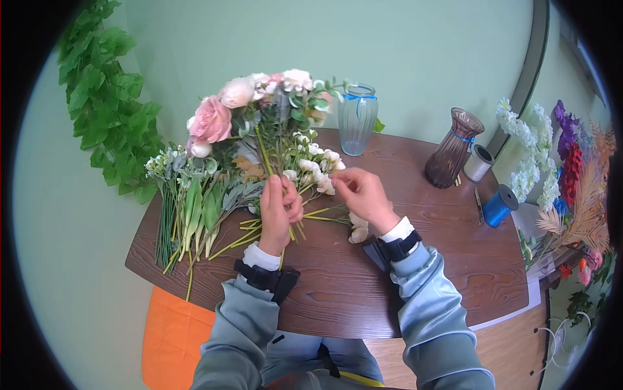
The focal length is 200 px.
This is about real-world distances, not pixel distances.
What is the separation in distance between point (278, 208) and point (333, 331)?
0.800ft

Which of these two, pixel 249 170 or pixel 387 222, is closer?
pixel 387 222

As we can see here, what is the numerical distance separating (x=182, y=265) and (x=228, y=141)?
32.6cm

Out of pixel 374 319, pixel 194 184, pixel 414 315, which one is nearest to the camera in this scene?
pixel 414 315

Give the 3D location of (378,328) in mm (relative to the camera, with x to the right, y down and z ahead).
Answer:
(115, 243, 310)

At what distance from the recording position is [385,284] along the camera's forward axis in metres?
0.351

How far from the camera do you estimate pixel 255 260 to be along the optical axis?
0.293 metres

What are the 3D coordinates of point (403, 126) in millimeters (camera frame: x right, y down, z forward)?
(294, -258, 611)

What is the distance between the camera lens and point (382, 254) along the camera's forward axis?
1.073ft

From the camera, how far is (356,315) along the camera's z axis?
0.323 m

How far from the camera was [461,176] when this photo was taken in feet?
1.734

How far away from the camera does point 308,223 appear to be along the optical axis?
43.3 cm

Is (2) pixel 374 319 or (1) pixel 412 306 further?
(2) pixel 374 319

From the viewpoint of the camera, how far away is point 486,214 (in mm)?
427

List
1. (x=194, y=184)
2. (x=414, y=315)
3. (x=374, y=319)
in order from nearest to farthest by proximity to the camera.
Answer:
1. (x=414, y=315)
2. (x=374, y=319)
3. (x=194, y=184)

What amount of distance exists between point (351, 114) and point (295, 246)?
1.058ft

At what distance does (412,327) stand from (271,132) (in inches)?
15.89

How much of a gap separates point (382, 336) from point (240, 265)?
0.972 ft

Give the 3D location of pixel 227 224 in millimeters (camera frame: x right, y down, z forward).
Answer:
(-211, 55, 426)

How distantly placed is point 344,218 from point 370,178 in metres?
0.145

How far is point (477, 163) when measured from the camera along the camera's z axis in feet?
1.574

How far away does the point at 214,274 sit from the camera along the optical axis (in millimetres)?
362

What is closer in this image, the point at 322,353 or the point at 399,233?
the point at 399,233
